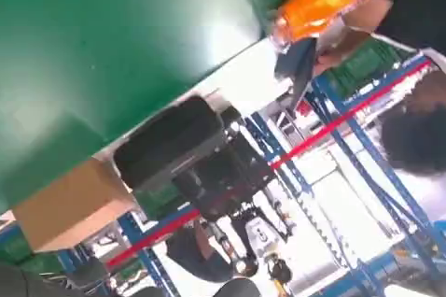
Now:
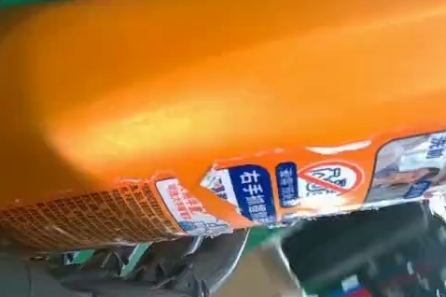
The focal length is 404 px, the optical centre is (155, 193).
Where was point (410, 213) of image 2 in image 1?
[216, 126]
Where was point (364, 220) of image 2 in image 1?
[181, 132]
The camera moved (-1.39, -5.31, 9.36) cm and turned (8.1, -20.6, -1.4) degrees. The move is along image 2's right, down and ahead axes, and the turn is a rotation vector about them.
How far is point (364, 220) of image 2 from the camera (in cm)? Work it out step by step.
In image 1: (181, 132)
Lens distortion: small
With the camera's turn undone = (181, 132) rotated by (-8.1, 20.6, 1.4) degrees = (337, 190)
Disparity in y = 190 − 220 = -30 px
Pixels from centre = 190 − 193 = -3 px
Depth = (focal length × move down − pixels from centre × move ahead) / disparity = (404 × (-5.31) − (-3) × 9.36) / (-30) = (-2145.24 − (-28.08)) / (-30) = -2117.16 / (-30) = 70.6 cm
